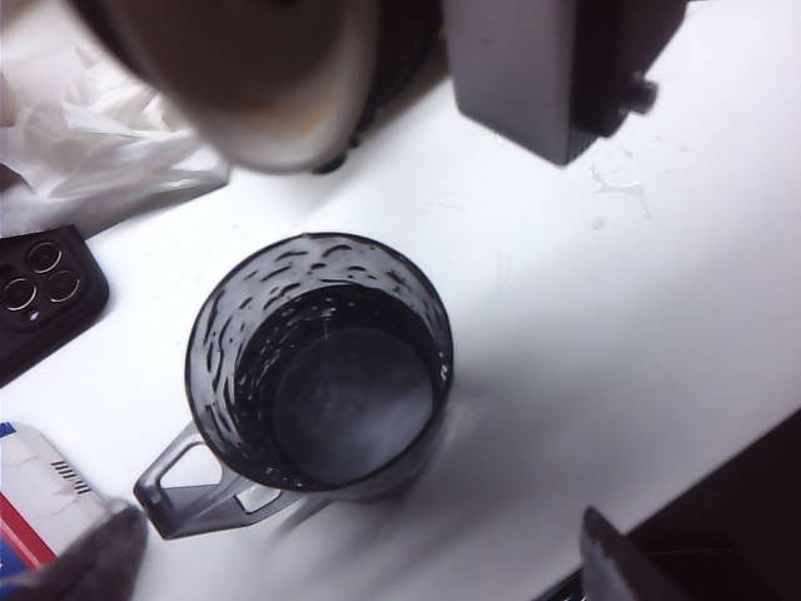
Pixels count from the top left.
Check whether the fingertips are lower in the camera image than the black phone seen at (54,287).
Yes.
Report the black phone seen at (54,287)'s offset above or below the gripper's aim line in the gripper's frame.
1.7 in down.
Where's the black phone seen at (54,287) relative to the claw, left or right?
Left.
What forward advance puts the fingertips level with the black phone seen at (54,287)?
6.7 in.
